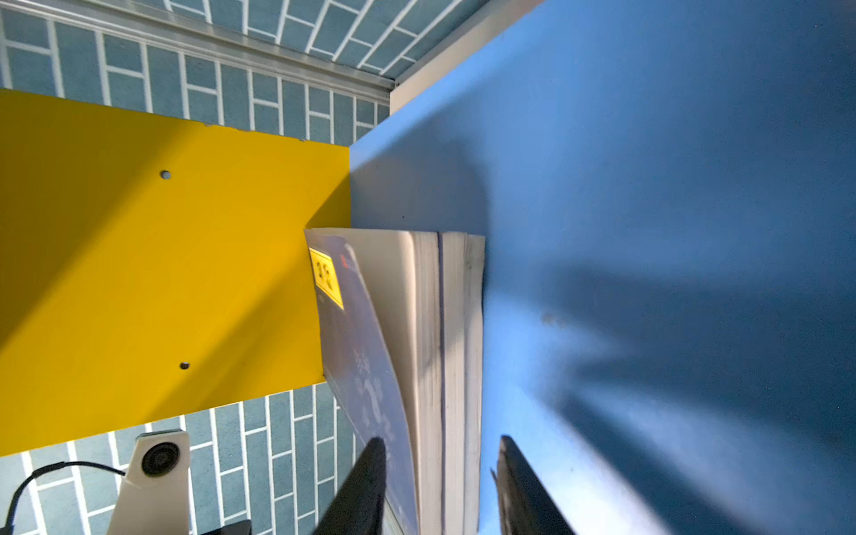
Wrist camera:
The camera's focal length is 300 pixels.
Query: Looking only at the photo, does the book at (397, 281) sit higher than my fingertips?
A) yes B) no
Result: A
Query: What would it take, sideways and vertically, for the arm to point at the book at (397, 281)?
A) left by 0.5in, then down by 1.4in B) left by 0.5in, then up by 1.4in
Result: B
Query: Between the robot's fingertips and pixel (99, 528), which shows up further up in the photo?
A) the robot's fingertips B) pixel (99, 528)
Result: A
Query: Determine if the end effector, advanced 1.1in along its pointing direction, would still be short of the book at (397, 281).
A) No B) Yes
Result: B
